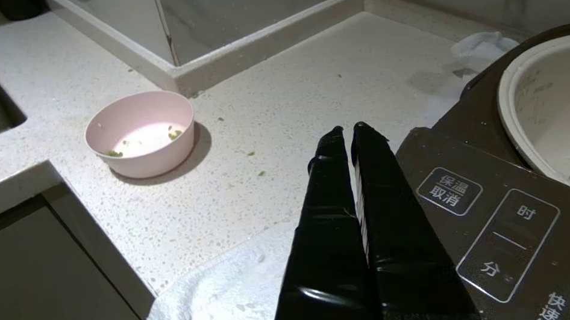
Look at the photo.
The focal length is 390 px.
Tell me the distance between the surface at 29,193 and the rice cooker at 538,238.
Answer: Roughly 22.1 inches.
How far off is the pale pink bowl at 141,133 from whoever took this picture?
Answer: Roughly 21.0 inches.
How much farther from the viewer is the surface at 338,100 than the surface at 253,295?
Answer: Roughly 8.3 inches.
distance from the surface at 536,264 to the surface at 338,100?
Answer: Roughly 17.5 inches.
What depth would a depth sensor at the camera report for the surface at 29,193?
Answer: Roughly 20.4 inches.
How much distance lies between the pale pink bowl at 141,133 and the surface at 516,178, point to point?
Answer: Roughly 18.8 inches.
By how much does the camera's distance to the surface at 558,106 exceed its distance to the surface at 516,178?
Answer: Roughly 6.6 inches.
checking depth order, the surface at 537,19 or the surface at 536,264 nearer the camera?
Answer: The surface at 536,264.
